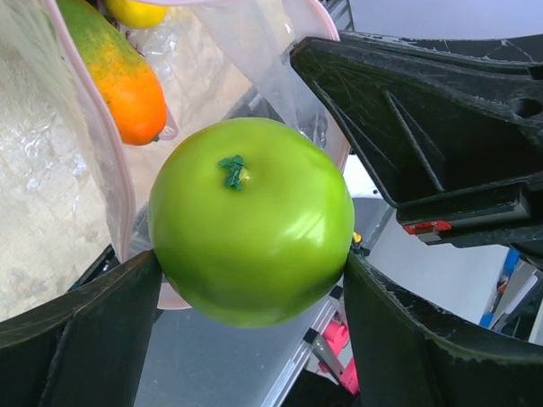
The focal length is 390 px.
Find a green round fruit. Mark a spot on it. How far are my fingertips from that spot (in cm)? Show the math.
Where the fingertips would meet: pixel (251, 257), depth: about 14.8 cm
Green round fruit: pixel (250, 214), depth: about 11.3 cm
Ahead = object depth - fingertip depth = 11.3 - 14.8 = -3.5 cm
Right of the fingertips: about 0.1 cm
Down from the fingertips: about -1.8 cm
Straight-line distance = sqrt(ahead^2 + right^2 + down^2) = sqrt((-3.5)^2 + 0.1^2 + (-1.8)^2) = 3.9 cm
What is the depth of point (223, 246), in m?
0.114
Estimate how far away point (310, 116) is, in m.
0.186
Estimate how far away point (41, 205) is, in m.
0.346
